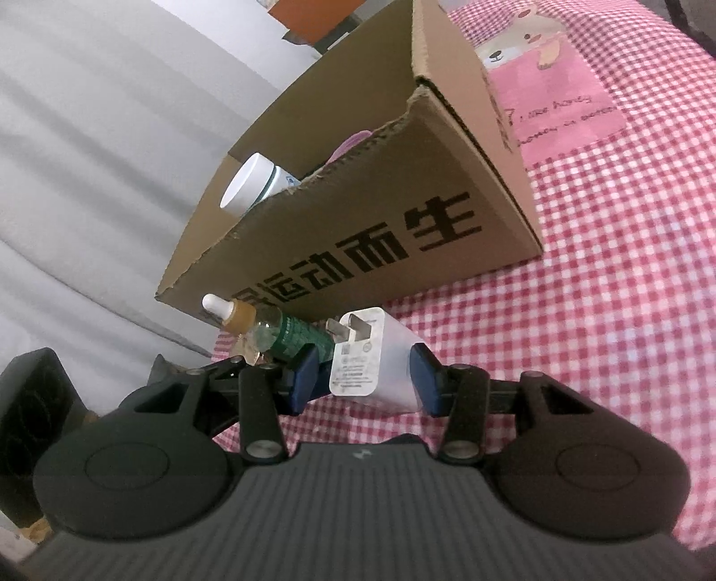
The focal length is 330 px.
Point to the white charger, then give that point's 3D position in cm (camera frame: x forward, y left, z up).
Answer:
[374,362], at (12.7, -0.4, -3.6)

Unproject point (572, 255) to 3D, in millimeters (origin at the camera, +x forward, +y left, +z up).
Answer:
(148, -108, 8)

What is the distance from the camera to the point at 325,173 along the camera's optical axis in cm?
12.6

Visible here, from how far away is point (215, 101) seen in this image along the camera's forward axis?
133.5 centimetres

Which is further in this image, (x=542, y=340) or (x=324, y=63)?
(x=324, y=63)

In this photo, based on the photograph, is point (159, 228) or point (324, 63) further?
point (159, 228)

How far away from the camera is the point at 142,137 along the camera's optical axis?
1060 millimetres

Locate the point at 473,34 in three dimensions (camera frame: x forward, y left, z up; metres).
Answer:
(0.329, -0.139, 0.299)

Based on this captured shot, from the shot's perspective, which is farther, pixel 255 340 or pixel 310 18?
pixel 310 18

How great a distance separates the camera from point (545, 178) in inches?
7.09

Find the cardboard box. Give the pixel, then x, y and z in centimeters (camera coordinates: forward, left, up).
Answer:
(403, 215), at (14.4, -1.7, 2.4)

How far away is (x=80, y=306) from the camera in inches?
32.39

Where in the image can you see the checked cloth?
[604, 291]

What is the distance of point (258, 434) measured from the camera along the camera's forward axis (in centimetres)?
6.0

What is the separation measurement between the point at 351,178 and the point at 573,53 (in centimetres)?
24.9

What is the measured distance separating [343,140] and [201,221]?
0.189 metres

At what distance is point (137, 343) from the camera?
3.144 feet

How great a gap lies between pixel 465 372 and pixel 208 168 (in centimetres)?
144.5

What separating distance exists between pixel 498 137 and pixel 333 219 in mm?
95

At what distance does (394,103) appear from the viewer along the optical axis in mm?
314
